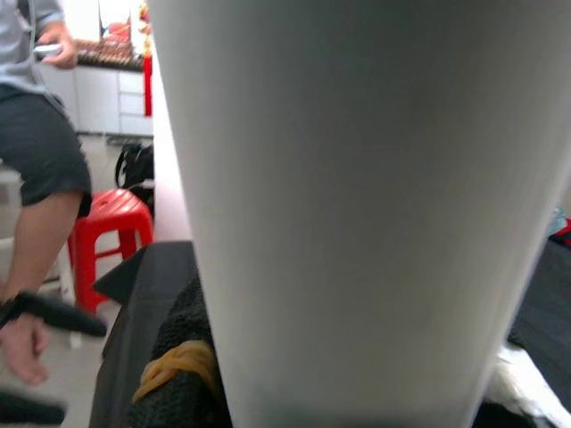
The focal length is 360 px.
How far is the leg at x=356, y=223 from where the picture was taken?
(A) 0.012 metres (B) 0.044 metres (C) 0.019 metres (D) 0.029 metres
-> B
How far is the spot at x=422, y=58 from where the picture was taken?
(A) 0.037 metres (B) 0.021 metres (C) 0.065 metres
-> A
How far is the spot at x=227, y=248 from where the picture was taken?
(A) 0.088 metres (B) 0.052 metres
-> B
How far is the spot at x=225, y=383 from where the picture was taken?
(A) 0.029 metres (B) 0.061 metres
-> B
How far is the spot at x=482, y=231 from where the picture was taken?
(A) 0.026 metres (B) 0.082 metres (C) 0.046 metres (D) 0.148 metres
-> C
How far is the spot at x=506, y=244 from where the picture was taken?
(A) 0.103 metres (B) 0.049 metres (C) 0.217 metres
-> B
